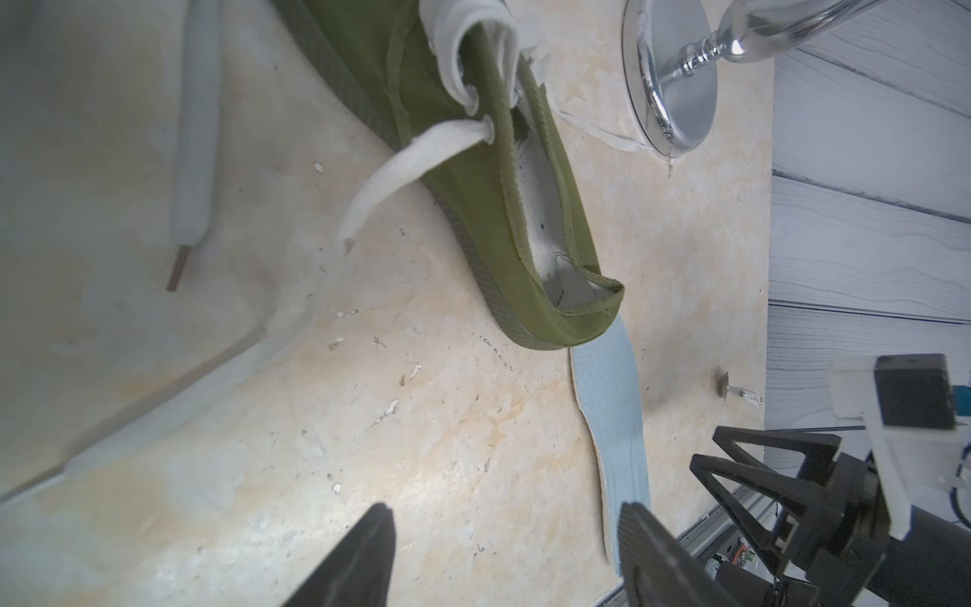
the olive green shoe vertical misalignment, end effector frame - up: 8.8 centimetres
the olive green shoe sideways correction - left: 0.8 centimetres
forward reach from the jaw tips to the olive green shoe - 7.4 centimetres
